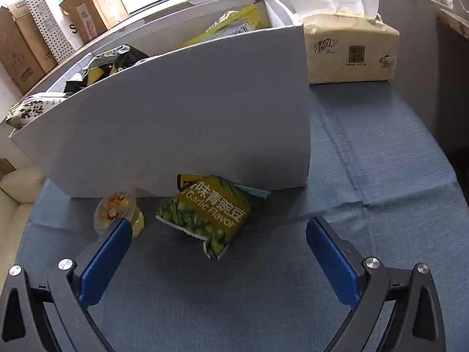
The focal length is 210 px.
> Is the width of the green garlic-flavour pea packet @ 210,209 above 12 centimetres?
no
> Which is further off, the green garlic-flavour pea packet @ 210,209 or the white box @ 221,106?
green garlic-flavour pea packet
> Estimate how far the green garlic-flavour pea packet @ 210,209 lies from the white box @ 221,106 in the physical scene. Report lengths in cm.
6.6
